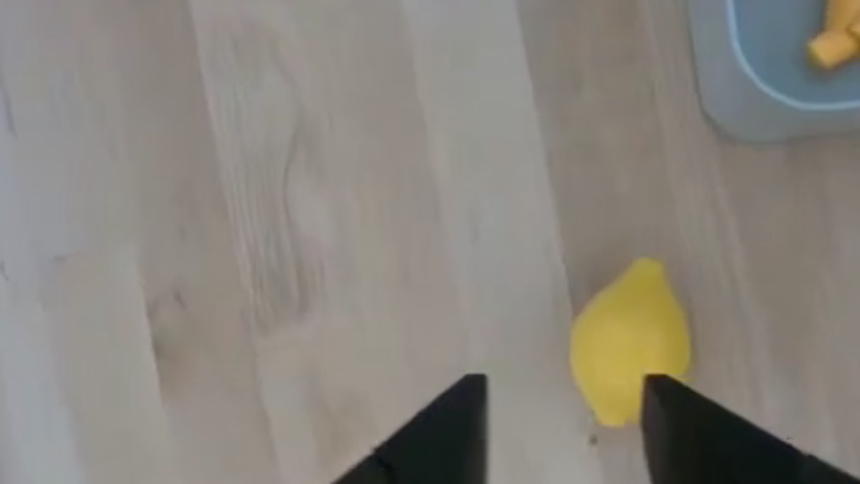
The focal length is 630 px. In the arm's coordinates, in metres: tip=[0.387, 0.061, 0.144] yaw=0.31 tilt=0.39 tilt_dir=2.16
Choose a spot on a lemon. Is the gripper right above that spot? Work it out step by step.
Lemon: pixel (627, 340)
Spot straight below the gripper: (580, 363)
Error right in the image: about 0.016 m
Error up in the image: about 0.007 m
Image right, in the arm's axes = (cos(yaw), sin(yaw)) = (cos(0.31), sin(0.31)) = (0.952, 0.305)
Image up, in the arm's axes = (-sin(yaw), cos(yaw)) = (-0.305, 0.952)
Move = error right * image right + error up * image up = 0.016 * (0.952, 0.305) + 0.007 * (-0.305, 0.952) = (0.013, 0.012) m
Goal = tip + move = (0.387, 0.061) + (0.013, 0.012) = (0.400, 0.073) m
Length of the move = sqrt(0.013^2 + 0.012^2) = 0.018 m
Lined up (within 0.02 m)? 0.018 < 0.02, so yes
